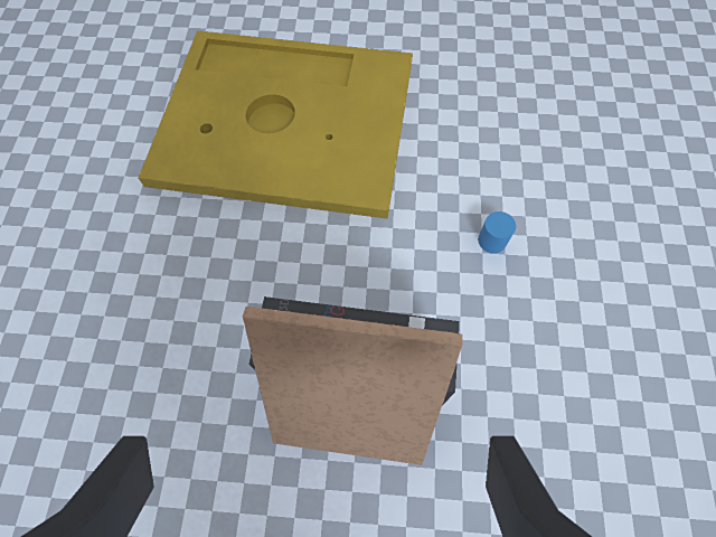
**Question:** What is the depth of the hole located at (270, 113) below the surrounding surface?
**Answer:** 0.01 metres

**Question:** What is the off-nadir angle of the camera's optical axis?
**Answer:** 24 deg

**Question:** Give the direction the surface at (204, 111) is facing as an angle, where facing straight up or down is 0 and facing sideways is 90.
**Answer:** 0 deg

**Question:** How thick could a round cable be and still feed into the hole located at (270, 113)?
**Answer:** 0.04 metres

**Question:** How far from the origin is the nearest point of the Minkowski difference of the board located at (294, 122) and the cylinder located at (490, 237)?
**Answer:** 0.07 metres

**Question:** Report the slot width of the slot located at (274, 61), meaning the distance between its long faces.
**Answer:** 0.03 metres

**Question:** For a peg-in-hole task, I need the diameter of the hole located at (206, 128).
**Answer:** 0.01 metres

